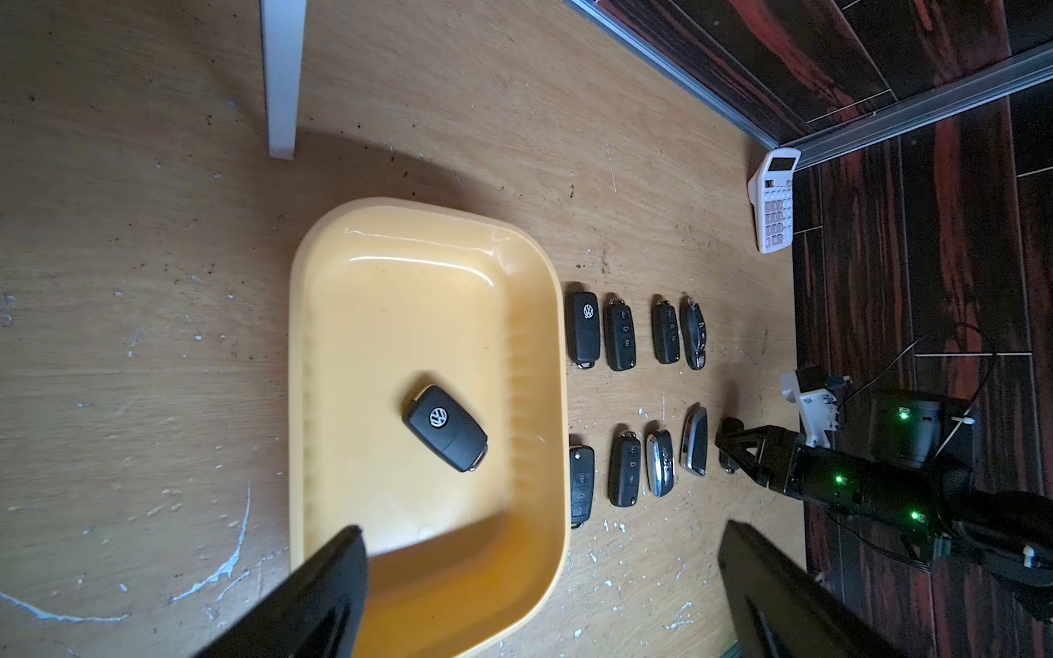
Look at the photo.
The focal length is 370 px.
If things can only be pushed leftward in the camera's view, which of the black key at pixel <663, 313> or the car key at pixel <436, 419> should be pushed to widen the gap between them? the car key
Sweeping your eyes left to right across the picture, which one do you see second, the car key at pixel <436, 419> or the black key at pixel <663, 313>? the black key
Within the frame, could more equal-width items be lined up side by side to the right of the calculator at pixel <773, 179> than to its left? no
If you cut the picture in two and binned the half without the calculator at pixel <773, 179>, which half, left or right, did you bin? left
